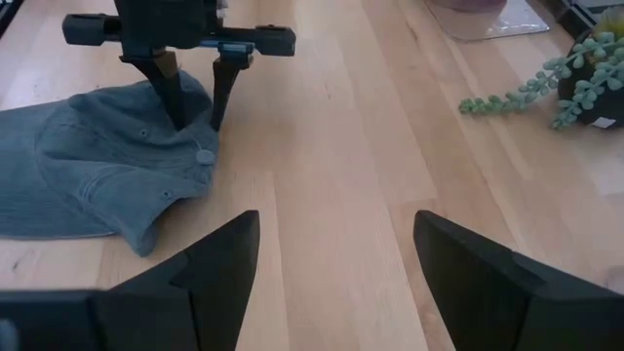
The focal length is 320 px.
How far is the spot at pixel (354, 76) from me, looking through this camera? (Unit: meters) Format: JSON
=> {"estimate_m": 0.364}
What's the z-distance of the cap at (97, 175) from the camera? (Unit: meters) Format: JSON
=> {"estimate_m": 0.230}
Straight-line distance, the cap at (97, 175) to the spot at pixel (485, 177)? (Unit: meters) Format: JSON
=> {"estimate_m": 0.322}
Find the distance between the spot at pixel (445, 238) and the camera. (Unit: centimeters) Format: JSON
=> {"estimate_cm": 8.8}
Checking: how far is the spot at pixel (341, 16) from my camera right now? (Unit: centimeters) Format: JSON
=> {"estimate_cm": 42.6}
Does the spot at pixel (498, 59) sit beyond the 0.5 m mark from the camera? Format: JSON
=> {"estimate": false}
